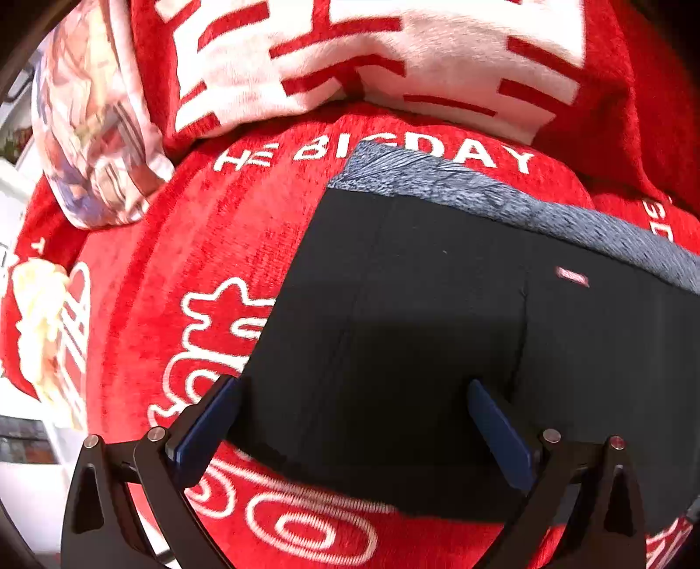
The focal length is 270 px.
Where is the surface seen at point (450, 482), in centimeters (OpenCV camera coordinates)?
(4.4, 8.4, 9.1)

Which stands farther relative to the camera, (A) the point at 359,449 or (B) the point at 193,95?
(B) the point at 193,95

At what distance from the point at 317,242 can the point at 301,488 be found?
13.7cm

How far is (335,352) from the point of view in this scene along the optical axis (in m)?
0.119

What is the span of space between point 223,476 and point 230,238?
0.168m

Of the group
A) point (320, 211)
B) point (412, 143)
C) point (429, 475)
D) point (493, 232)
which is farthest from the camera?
point (412, 143)

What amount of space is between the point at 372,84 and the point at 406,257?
0.164m

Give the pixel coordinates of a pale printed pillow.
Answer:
(92,140)

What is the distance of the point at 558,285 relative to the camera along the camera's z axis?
0.359 feet

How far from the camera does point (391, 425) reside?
0.105 m

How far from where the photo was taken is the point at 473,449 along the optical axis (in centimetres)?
9.4

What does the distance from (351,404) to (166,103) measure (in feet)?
1.044

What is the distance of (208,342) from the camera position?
0.526ft

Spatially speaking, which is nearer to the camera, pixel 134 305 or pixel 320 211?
pixel 320 211

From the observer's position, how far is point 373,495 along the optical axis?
0.318 feet

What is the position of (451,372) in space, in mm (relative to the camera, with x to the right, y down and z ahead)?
(44, 34, 107)

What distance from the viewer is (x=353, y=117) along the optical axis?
0.201 m

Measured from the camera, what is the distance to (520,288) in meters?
0.113

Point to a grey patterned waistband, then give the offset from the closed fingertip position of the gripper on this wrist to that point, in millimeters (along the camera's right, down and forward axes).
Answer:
(503, 197), offset (84, -87, -8)
